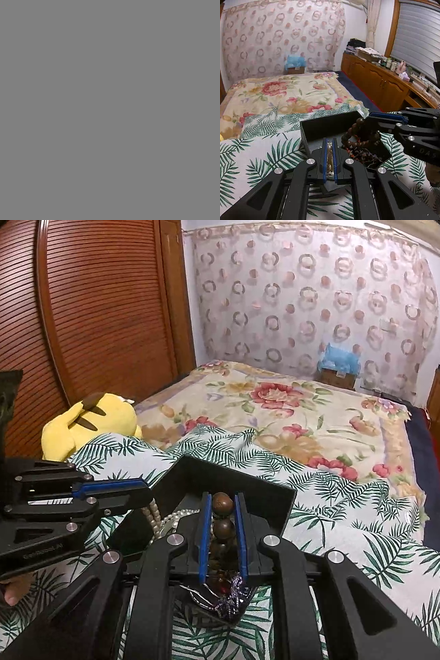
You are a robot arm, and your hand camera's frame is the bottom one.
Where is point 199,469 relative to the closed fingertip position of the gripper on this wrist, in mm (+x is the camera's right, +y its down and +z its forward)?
(-24, -9, 93)

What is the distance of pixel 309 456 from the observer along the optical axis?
0.658m

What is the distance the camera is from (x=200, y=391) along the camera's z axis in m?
1.061

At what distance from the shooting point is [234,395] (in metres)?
1.054

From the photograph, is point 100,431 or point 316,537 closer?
point 316,537

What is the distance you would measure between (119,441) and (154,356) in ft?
2.945

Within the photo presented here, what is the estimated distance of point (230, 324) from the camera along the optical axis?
1.841 meters

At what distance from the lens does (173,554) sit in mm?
70

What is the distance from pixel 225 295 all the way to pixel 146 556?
84.89 inches

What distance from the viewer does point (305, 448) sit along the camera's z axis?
27.16 inches

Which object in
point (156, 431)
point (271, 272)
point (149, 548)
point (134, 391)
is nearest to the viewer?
point (149, 548)

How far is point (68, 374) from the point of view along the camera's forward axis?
66.8cm

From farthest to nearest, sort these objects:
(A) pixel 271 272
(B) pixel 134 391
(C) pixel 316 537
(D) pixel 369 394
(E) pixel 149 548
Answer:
(D) pixel 369 394 → (A) pixel 271 272 → (B) pixel 134 391 → (C) pixel 316 537 → (E) pixel 149 548

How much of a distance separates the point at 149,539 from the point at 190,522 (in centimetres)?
13.5

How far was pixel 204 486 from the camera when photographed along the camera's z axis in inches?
9.02

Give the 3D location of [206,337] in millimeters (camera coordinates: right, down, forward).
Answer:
(-154, -1109, 2065)

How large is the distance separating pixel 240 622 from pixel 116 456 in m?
0.307

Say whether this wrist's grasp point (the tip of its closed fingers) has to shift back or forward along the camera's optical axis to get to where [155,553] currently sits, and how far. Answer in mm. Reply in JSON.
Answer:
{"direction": "back", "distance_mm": 61}

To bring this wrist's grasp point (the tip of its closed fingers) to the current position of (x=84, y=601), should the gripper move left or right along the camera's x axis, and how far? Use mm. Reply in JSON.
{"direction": "left", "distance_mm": 49}

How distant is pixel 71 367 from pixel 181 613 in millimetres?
920

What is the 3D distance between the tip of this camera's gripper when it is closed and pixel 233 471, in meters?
0.072

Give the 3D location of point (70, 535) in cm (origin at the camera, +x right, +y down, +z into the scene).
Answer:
(-7.8, 4.9, 8.0)

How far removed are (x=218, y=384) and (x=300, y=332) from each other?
1068 mm

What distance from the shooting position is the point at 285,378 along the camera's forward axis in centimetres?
117.9

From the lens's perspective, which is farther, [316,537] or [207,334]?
[207,334]

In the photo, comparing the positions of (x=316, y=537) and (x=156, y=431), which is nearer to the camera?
(x=316, y=537)

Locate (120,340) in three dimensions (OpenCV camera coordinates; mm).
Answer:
(-485, -493, 858)
